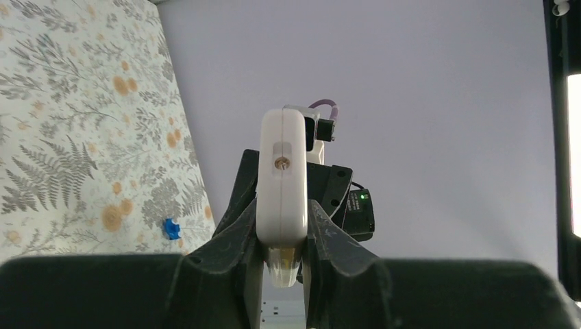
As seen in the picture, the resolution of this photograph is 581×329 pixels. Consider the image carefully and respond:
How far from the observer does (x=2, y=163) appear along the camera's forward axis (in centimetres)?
34.9

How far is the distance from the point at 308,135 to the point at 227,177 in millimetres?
616

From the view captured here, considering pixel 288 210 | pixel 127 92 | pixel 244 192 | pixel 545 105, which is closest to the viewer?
pixel 288 210

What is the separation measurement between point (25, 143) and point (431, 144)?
0.838 metres

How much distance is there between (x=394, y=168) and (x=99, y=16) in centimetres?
76.6

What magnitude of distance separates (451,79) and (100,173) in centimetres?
81.7

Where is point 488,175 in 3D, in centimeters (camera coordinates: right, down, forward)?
(53.0, 2.2, 78.9)

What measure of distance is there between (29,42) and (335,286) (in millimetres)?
554

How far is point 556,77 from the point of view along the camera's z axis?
0.727 meters

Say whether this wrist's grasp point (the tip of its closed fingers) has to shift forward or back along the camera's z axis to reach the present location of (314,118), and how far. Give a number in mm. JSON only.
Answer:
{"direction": "forward", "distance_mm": 150}

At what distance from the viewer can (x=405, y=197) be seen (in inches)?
32.81

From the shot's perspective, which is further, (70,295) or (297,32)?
(297,32)

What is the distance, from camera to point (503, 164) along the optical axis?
0.777 m

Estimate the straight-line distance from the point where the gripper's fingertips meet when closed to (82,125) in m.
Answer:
0.477

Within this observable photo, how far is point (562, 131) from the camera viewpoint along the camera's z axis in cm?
73.7

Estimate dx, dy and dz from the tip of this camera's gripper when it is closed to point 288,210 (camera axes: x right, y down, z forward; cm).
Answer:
(0.1, -0.4, -5.2)

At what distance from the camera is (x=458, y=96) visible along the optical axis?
0.762m

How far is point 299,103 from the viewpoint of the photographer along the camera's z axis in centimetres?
81.9

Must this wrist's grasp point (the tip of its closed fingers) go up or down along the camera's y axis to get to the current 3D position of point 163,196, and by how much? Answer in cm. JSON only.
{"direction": "down", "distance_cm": 4.5}

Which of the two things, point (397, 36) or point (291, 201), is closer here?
point (291, 201)

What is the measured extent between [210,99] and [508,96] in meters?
0.791

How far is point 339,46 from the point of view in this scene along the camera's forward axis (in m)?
0.779

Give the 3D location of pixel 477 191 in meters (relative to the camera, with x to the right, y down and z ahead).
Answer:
(0.508, 0.066, 0.801)

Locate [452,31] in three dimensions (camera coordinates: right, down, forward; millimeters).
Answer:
(404, -341, 733)

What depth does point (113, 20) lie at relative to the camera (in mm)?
597

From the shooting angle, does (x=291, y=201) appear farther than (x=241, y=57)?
No

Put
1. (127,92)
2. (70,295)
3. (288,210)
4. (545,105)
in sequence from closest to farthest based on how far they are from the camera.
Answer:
(70,295) < (288,210) < (127,92) < (545,105)
